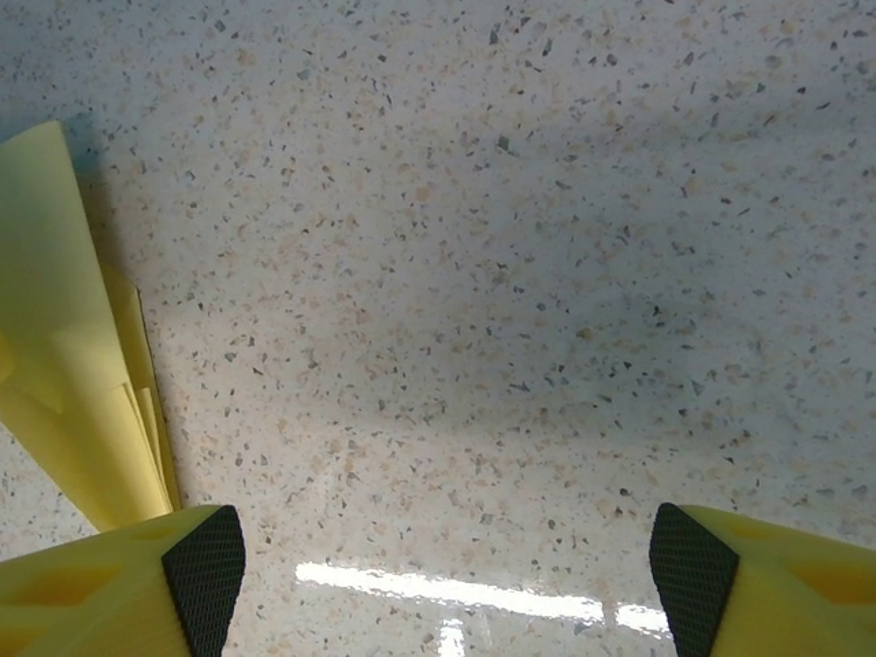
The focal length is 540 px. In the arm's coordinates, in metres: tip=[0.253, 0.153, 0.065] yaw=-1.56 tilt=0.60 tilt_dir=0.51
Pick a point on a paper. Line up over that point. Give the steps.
Paper: at (80, 404)
Where the gripper would land: (512, 470)
Error right in the picture ~ -0.156 m
Error up in the picture ~ 0.017 m
Picture right, in the arm's axes = (cos(yaw), sin(yaw)) = (cos(-1.56), sin(-1.56)) = (0.011, -1.000)
Picture up, in the arm's axes = (-sin(yaw), cos(yaw)) = (1.000, 0.011)
Move = error right * picture right + error up * picture up = -0.156 * (0.011, -1.000) + 0.017 * (1.000, 0.011) = (0.015, 0.156) m
New position = tip + move = (0.253, 0.153) + (0.015, 0.156) = (0.268, 0.309) m
Length of the move = sqrt(0.015**2 + 0.156**2) = 0.157 m
Lined up before moving (within 0.02 m)? 0.157 >= 0.02, so no
